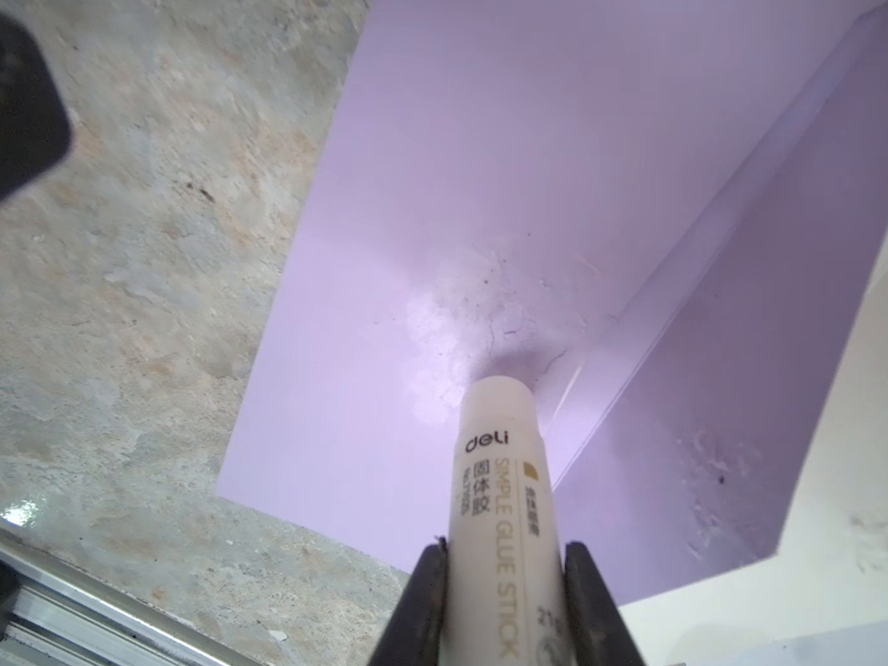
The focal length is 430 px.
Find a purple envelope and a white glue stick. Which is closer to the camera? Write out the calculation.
Purple envelope: at (638, 95), depth: about 11.4 cm
White glue stick: at (505, 616), depth: about 7.0 cm
Compare the depths: 7.0 < 11.4
Closer to the camera: white glue stick
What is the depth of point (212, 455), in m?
0.170
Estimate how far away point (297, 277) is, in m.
0.141
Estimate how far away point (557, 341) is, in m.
0.141
